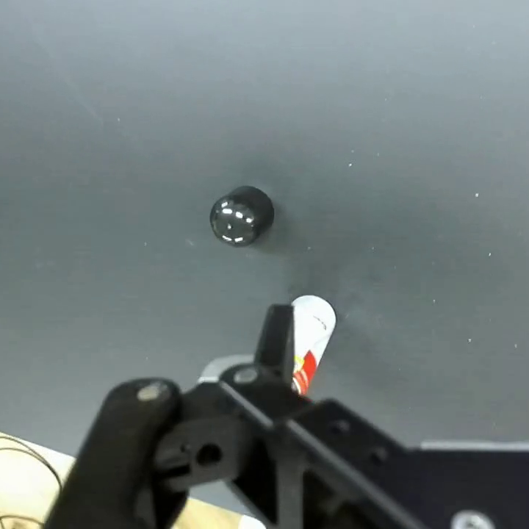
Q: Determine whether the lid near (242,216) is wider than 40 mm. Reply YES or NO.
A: YES
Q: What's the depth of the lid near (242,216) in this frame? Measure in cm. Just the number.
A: 50.4
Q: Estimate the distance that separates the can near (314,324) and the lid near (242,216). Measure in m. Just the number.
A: 0.124
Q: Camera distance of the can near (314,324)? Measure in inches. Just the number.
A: 20.6
